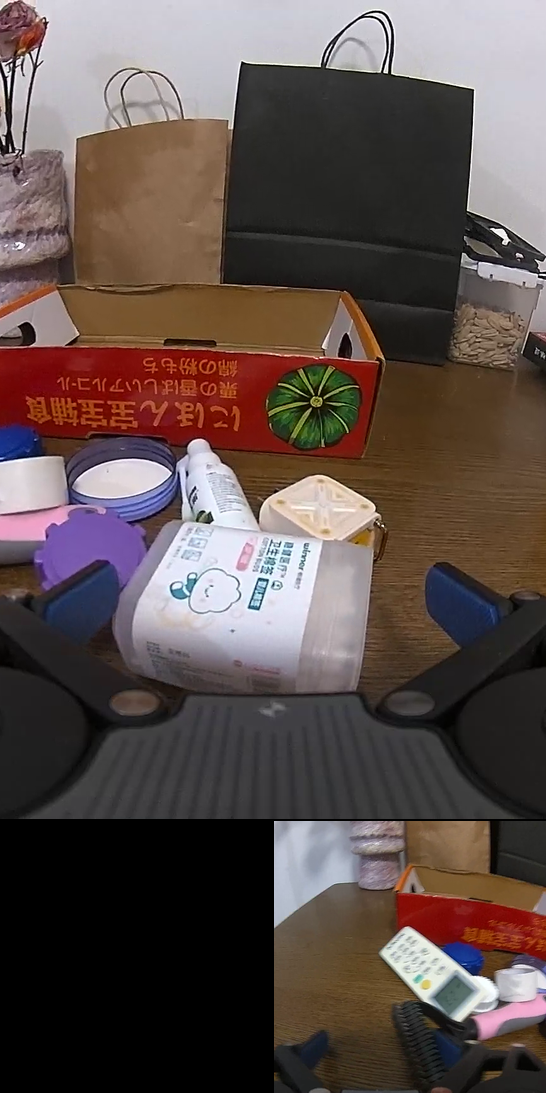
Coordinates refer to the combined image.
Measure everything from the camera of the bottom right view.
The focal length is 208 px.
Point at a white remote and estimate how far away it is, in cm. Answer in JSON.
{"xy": [432, 974], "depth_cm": 19.4}
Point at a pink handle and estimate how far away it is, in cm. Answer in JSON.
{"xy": [513, 1018], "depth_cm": 14.7}
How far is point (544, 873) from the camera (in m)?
0.32
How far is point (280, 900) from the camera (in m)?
0.69
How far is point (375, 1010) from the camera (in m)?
0.19
